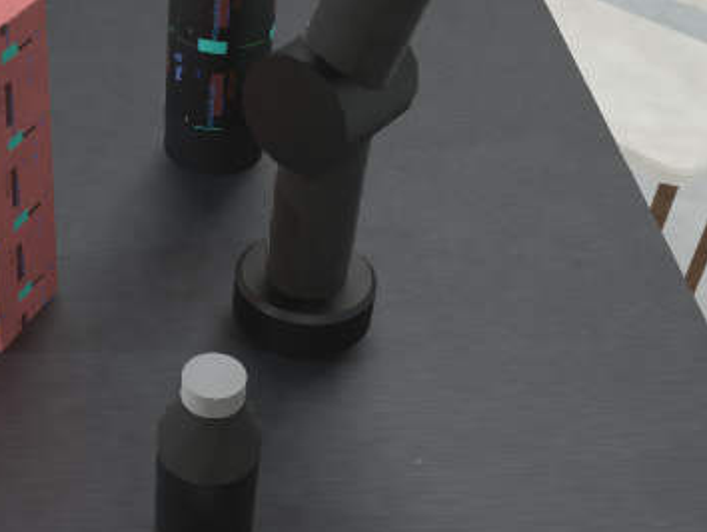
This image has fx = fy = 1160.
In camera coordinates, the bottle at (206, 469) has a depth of 0.534 meters.
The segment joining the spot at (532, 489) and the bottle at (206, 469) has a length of 0.215 meters.
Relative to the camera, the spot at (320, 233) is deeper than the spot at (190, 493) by 0.133 meters.
